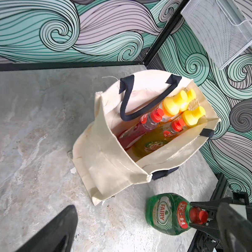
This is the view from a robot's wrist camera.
TCP line-up move for the dark green Fairy bottle at column 166, row 213 - right: 5 cm and down: 26 cm
required lateral move for the canvas tote at column 104, row 156 - left
remaining stroke from fingertips to the dark green Fairy bottle at column 166, row 213 - 17 cm
